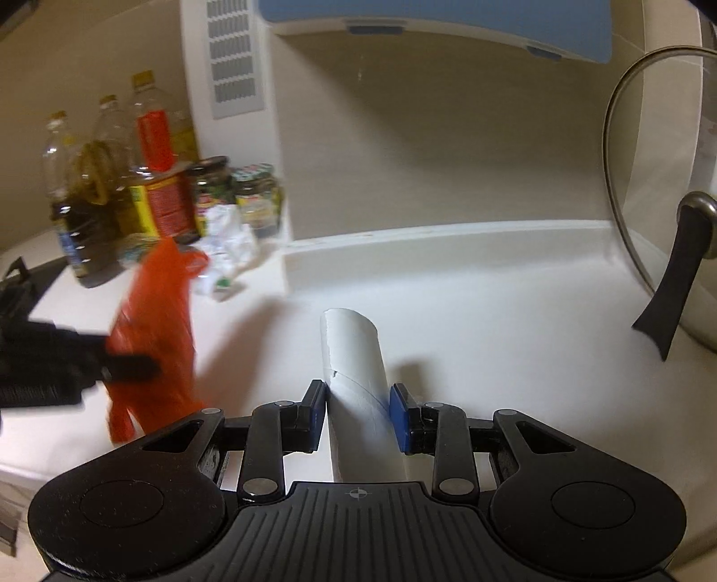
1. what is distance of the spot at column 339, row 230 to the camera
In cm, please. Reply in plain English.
The distance between the lens and the spot at column 339, row 230 is 32.5cm.
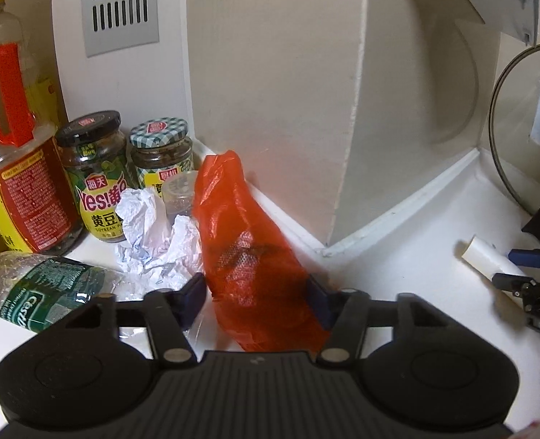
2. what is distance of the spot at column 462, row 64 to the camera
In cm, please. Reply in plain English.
The distance between the lens and the spot at column 462, row 64 is 17.2cm.
